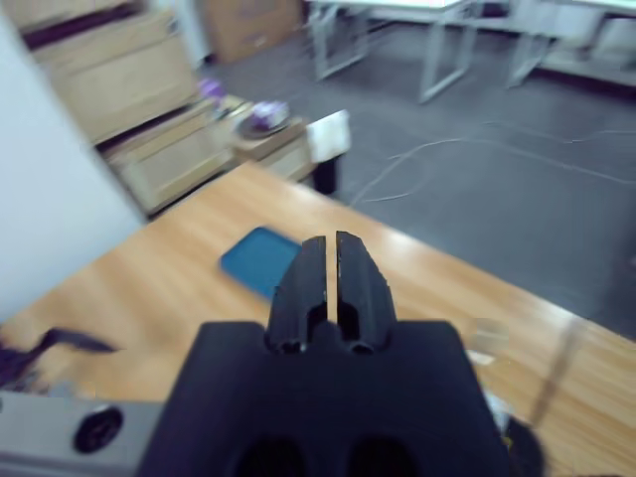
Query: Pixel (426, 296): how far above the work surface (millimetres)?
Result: 0
